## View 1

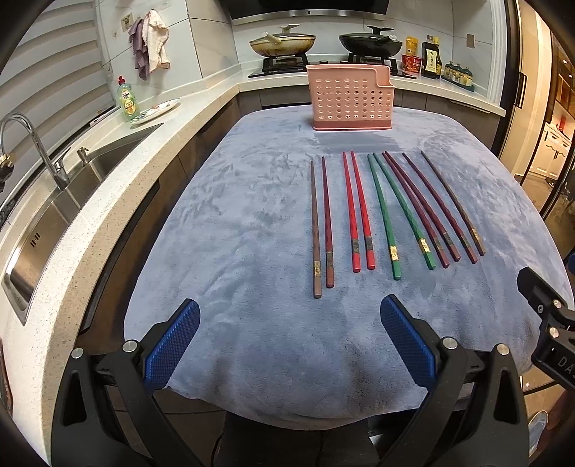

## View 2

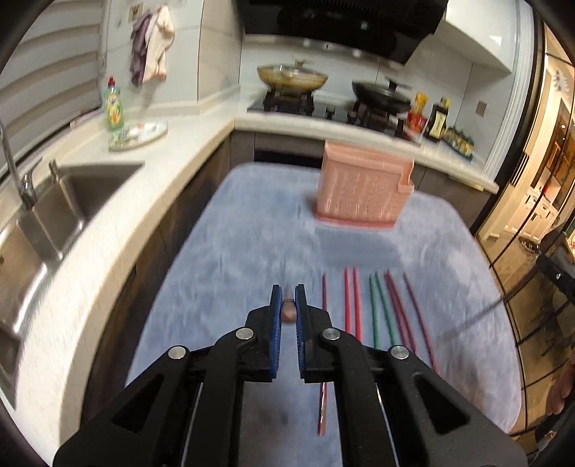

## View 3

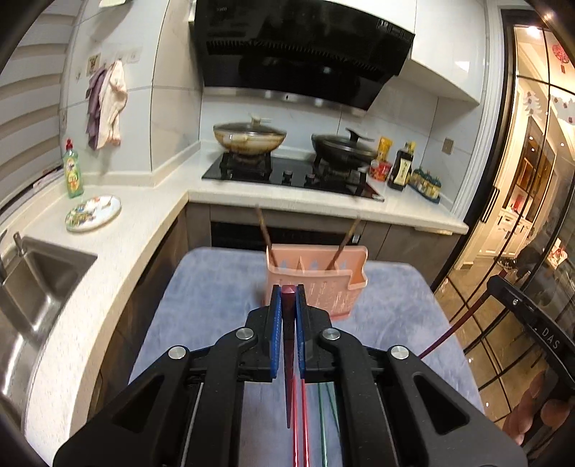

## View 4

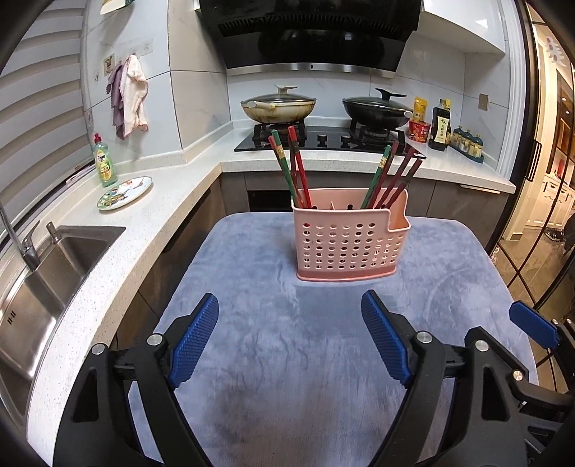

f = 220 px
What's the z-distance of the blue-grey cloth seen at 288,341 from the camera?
28.9 cm.

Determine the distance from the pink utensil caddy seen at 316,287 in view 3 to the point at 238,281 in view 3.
20.9 cm.

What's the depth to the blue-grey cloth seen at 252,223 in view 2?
41.2 cm.

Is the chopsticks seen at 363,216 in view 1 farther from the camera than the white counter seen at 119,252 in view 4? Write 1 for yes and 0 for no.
0

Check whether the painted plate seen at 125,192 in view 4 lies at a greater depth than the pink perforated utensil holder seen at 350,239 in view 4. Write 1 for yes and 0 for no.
1

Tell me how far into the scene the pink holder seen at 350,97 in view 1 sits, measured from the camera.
38.1 cm.

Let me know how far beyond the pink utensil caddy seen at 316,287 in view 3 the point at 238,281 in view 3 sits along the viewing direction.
13.1 cm.

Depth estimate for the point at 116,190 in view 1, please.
26.9 cm.

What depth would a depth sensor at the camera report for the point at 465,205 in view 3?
90.1 cm.

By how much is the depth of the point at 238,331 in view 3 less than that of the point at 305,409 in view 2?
11.4 cm.

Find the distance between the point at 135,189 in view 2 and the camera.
33.9 cm.

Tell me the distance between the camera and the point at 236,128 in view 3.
79.8 cm.

